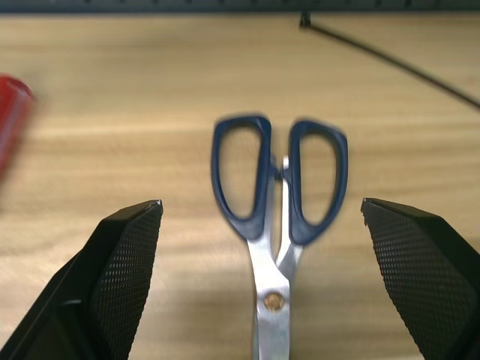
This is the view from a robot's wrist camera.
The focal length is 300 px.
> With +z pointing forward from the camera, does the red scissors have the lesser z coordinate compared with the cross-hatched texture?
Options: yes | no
no
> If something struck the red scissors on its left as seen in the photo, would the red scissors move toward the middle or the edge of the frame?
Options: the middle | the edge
the middle
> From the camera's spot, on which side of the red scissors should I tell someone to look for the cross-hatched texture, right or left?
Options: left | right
right
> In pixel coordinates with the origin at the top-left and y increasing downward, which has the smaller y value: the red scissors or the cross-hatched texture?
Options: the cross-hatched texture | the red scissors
the red scissors
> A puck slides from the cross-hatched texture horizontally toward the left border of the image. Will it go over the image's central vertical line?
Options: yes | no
yes
